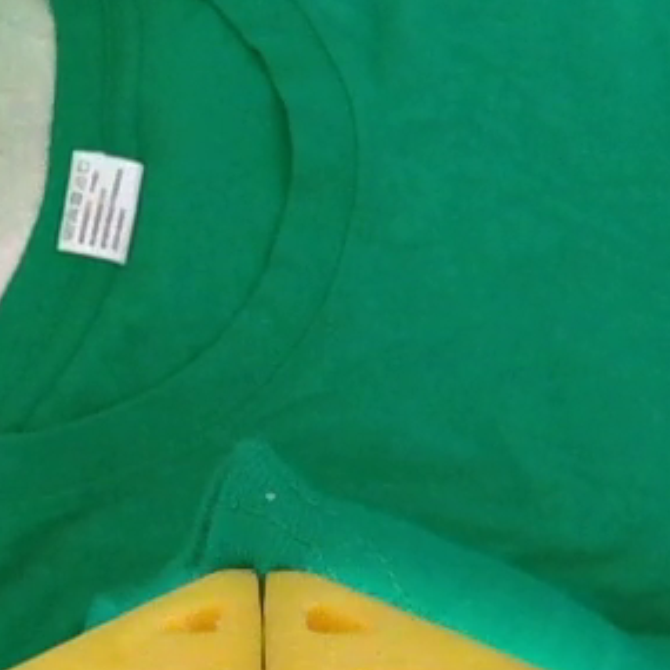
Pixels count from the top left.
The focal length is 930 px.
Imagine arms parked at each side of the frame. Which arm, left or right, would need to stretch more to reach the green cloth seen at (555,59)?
left
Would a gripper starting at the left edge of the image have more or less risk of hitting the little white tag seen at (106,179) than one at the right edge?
more
